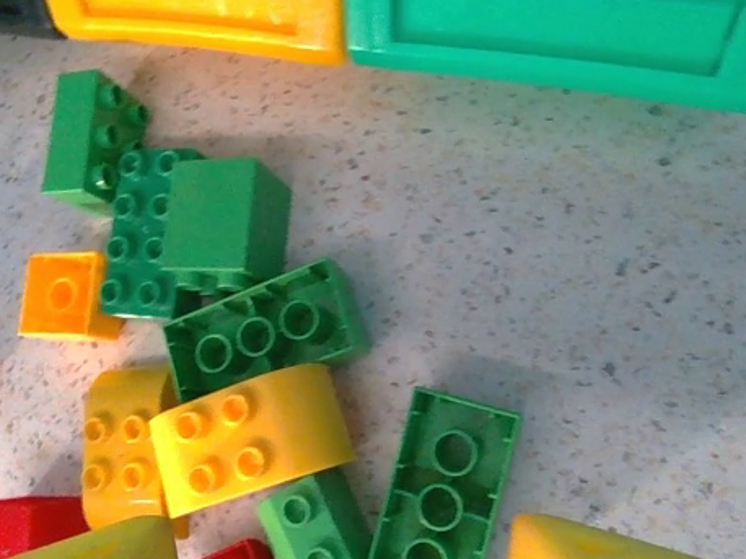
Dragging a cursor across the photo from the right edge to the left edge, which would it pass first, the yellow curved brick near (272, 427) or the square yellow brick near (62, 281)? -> The yellow curved brick
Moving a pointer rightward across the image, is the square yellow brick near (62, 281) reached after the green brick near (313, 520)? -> No
